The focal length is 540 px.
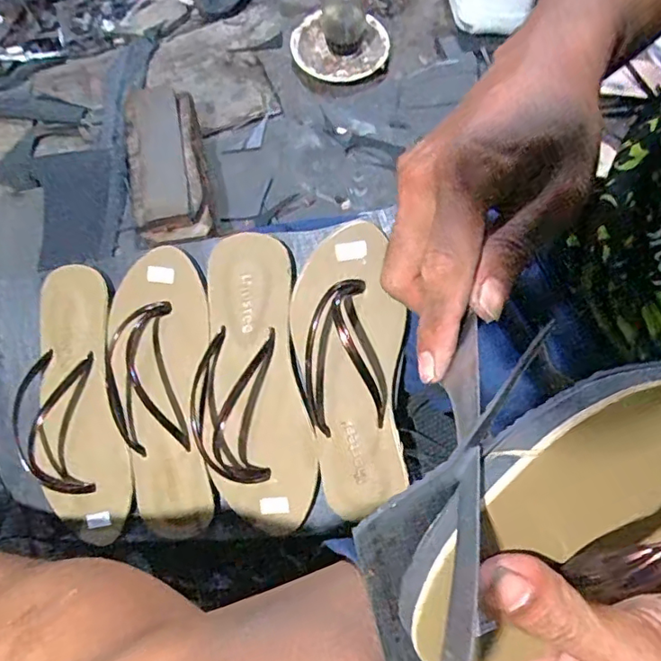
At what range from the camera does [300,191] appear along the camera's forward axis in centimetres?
70.4

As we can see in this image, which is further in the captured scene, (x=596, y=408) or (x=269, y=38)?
(x=269, y=38)

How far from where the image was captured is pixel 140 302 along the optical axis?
0.469m

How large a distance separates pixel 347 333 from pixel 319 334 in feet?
0.075

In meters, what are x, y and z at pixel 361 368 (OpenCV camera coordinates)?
(0.026, 0.032, 0.439)

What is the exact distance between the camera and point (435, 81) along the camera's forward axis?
764 millimetres

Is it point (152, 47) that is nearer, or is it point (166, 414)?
point (166, 414)

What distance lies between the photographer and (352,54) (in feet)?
2.612

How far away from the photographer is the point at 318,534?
46.1 centimetres

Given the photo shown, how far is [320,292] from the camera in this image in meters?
0.451

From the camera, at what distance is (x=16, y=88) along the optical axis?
79.1 centimetres

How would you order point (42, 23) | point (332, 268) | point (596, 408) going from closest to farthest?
point (596, 408)
point (332, 268)
point (42, 23)

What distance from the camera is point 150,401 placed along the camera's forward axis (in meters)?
0.468

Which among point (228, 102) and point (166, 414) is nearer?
point (166, 414)

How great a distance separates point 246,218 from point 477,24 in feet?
1.439

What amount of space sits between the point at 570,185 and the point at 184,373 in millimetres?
347

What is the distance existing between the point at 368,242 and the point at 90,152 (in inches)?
17.87

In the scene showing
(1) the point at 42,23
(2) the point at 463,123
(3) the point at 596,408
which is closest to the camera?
(3) the point at 596,408

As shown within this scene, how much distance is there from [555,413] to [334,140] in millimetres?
627

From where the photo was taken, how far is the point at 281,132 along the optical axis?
2.447 ft

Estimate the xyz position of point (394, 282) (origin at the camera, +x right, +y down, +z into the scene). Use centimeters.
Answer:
(3.0, -2.1, 24.9)

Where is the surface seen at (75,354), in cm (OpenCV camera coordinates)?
(-22.6, 2.4, 49.3)

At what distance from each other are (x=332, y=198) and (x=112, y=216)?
0.270 metres
